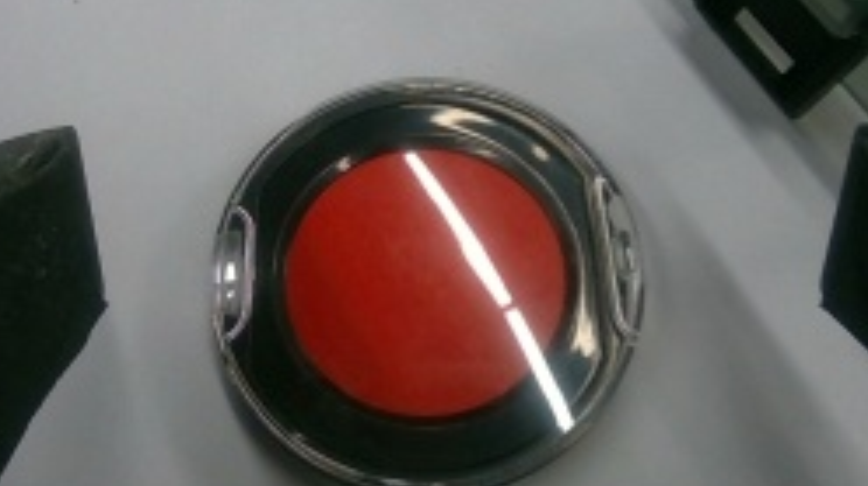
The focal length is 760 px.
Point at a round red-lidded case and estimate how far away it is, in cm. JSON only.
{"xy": [428, 284], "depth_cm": 11.0}
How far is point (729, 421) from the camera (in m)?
0.106
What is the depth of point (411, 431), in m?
0.102
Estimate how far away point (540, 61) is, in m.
0.133
